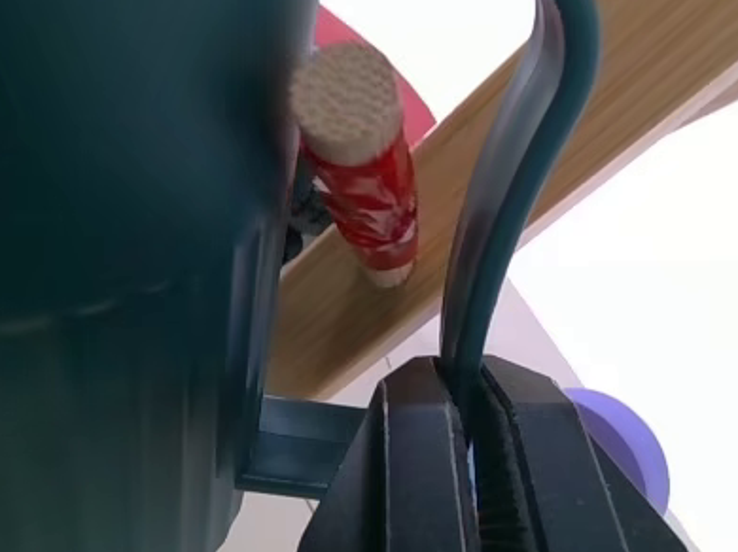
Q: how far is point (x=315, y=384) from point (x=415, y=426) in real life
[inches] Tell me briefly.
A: 3 inches
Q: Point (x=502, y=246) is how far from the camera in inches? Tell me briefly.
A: Maybe 3 inches.
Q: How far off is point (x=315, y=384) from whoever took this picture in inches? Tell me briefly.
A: Estimated at 6 inches.
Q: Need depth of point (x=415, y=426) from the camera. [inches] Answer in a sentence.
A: I'd say 3 inches.
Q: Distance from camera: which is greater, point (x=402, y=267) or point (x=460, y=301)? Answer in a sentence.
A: Point (x=402, y=267) lies farther out.
